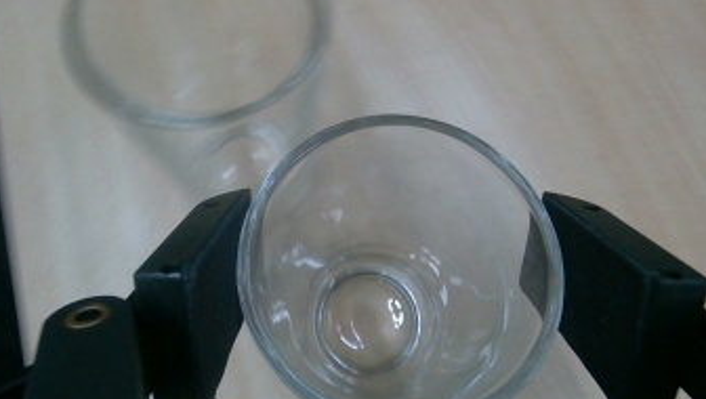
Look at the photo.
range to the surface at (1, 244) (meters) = 0.220
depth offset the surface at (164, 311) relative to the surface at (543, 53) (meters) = -0.182
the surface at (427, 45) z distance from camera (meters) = 0.247
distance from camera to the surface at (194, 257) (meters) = 0.073
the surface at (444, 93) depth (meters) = 0.237
